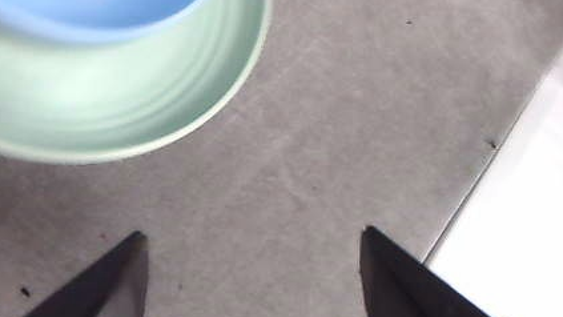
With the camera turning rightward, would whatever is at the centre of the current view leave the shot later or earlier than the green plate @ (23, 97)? later
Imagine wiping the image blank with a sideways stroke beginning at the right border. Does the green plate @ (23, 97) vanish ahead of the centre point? no
